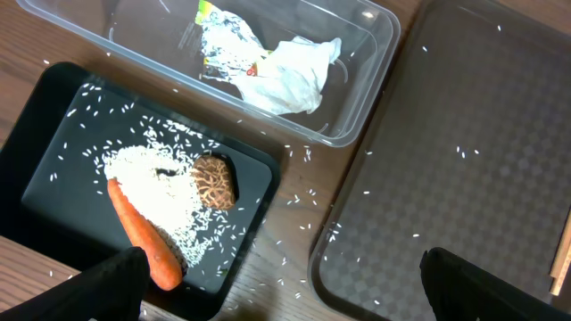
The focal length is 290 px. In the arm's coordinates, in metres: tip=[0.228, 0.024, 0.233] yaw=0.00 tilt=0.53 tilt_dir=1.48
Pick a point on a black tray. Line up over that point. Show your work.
Black tray: at (60, 219)
Going straight down, the gripper lands at: (275, 204)
Offset right in the picture ≈ -0.247 m
Offset up in the picture ≈ -0.020 m
Picture right, in the arm's axes = (cos(yaw), sin(yaw)) = (cos(0.00), sin(0.00)) = (1.000, 0.000)
Picture up, in the arm's axes = (-sin(yaw), cos(yaw)) = (0.000, 1.000)
Move = offset right × picture right + offset up × picture up = -0.247 × (1.000, 0.000) + (-0.020) × (0.000, 1.000) = (-0.247, -0.020) m
Goal = tip + move = (0.228, 0.024) + (-0.247, -0.020) = (-0.019, 0.004) m
Distance to move = √((-0.247)² + (-0.020)²) = 0.248 m
Already lined up (within 0.02 m)? 0.248 ≥ 0.02, so no
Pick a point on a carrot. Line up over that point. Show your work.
Carrot: at (145, 239)
Going straight down, the gripper lands at: (275, 204)
Offset right in the picture ≈ -0.139 m
Offset up in the picture ≈ -0.037 m
Picture right, in the arm's axes = (cos(yaw), sin(yaw)) = (cos(0.00), sin(0.00)) = (1.000, 0.000)
Picture up, in the arm's axes = (-sin(yaw), cos(yaw)) = (0.000, 1.000)
Move = offset right × picture right + offset up × picture up = -0.139 × (1.000, 0.000) + (-0.037) × (0.000, 1.000) = (-0.139, -0.037) m
Goal = tip + move = (0.228, 0.024) + (-0.139, -0.037) = (0.089, -0.013) m
Distance to move = √((-0.139)² + (-0.037)²) = 0.144 m
Already lined up (within 0.02 m)? 0.144 ≥ 0.02, so no
